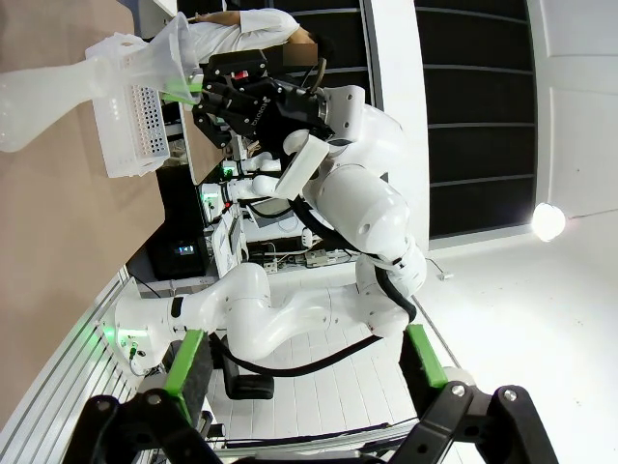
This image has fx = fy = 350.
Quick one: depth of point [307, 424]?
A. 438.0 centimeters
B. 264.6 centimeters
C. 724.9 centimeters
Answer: B. 264.6 centimeters
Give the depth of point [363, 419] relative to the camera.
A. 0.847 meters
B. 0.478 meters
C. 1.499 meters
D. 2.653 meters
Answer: D. 2.653 meters
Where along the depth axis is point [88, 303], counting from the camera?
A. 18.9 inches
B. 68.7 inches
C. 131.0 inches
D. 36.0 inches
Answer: A. 18.9 inches
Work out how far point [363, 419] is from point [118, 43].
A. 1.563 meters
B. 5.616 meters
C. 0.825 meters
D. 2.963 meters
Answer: D. 2.963 meters
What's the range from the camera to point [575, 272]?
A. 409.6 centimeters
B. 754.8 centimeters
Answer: A. 409.6 centimeters
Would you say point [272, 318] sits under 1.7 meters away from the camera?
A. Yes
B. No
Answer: A. Yes
